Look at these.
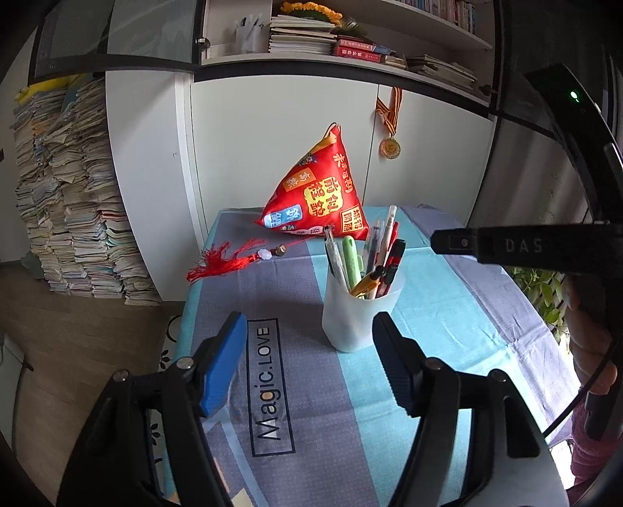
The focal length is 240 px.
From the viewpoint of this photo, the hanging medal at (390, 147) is 65.1 centimetres away.
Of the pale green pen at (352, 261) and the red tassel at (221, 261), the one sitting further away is the red tassel.
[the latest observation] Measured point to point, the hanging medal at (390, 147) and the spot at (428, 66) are 42.0 centimetres apart.
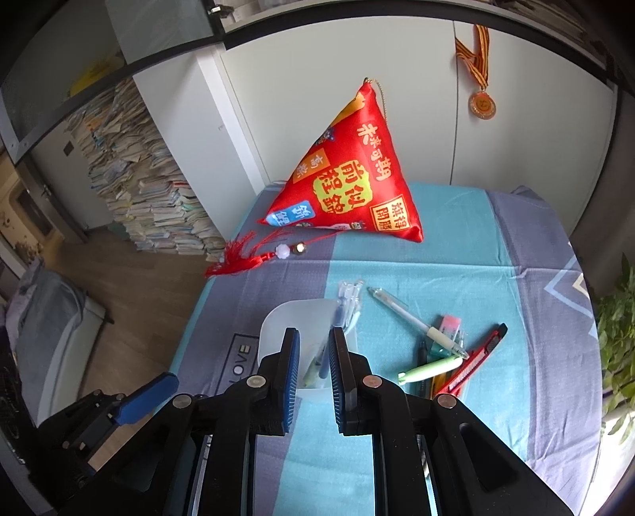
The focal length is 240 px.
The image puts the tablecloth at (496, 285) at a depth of 24.1 centimetres.
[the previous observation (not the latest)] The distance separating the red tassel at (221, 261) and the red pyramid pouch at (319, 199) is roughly 18.1 centimetres.
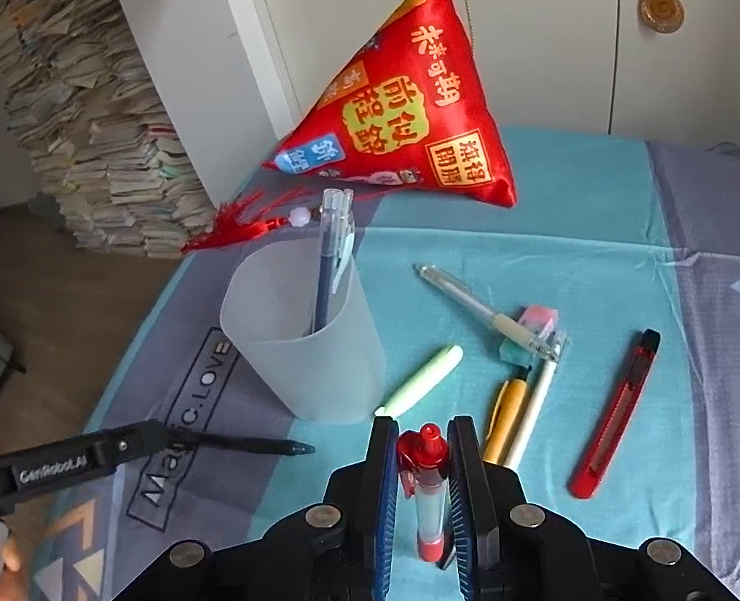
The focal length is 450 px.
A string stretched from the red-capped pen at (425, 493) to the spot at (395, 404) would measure 14.5 centimetres.
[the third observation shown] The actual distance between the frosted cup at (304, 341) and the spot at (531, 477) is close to 14.3 centimetres.
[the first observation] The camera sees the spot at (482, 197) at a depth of 83.4 centimetres.
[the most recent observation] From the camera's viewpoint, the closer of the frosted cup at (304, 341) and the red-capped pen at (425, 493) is the red-capped pen.
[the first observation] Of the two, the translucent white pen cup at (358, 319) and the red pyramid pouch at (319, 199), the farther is the red pyramid pouch.
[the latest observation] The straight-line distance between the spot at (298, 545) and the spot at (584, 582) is 4.9 centimetres.
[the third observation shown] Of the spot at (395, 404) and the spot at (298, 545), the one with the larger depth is the spot at (395, 404).
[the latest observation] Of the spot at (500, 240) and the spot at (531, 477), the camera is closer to the spot at (531, 477).
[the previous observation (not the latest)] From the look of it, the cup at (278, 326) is 18.1 centimetres from the camera.
